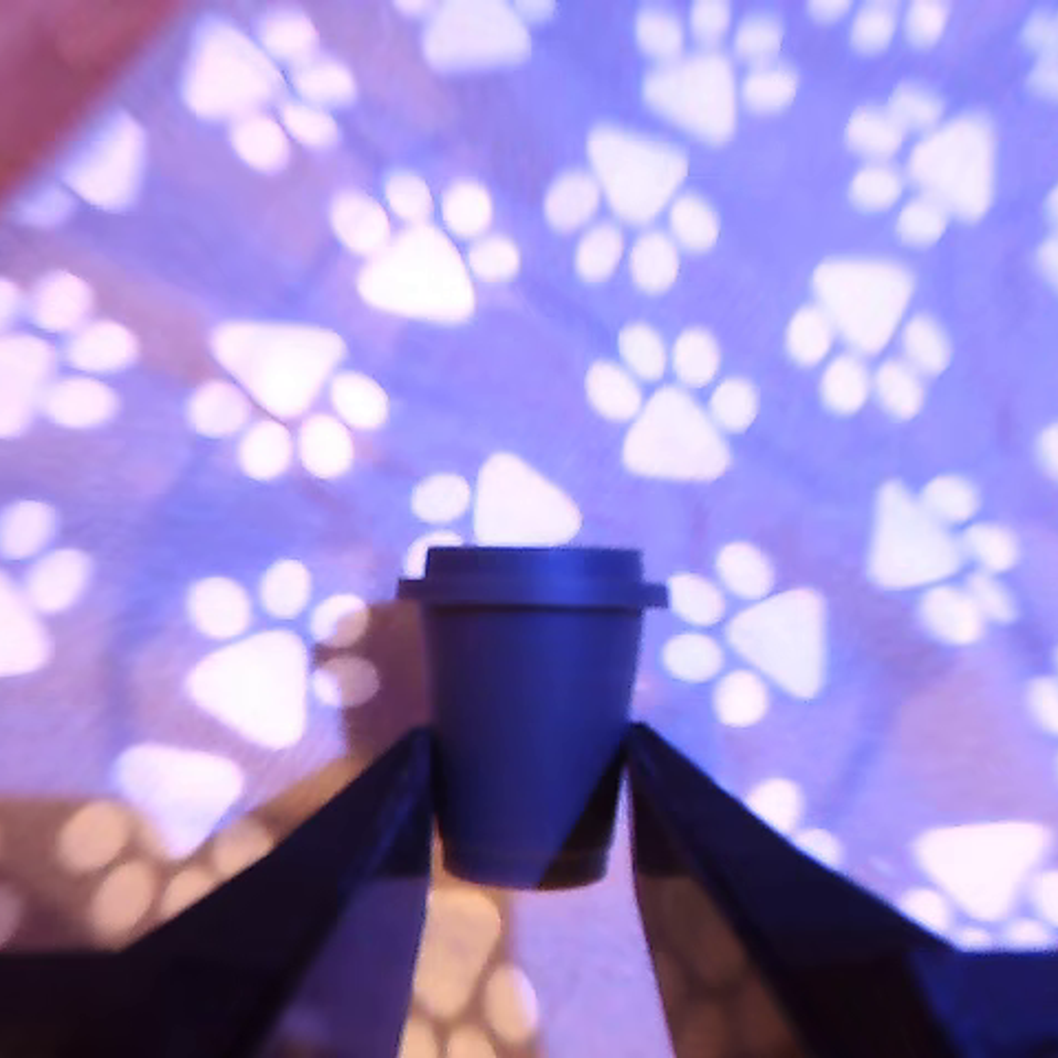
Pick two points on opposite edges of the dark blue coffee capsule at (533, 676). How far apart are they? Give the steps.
Actual span ≈ 4.1 cm
Edge pixels: (533, 547), (533, 887)
Span in the image = 887 - 547 = 340 px
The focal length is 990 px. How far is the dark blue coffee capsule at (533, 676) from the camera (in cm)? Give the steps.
Depth = focal length × actual span / span in the image = 990 × 4.1 / 340 = 11.9 cm
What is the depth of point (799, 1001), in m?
0.07
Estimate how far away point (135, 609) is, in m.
0.17
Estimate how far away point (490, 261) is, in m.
0.19
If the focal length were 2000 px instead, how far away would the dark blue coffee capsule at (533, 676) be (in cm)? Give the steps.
Depth = focal length × actual span / span in the image = 2000 × 4.1 / 340 = 24.1 cm
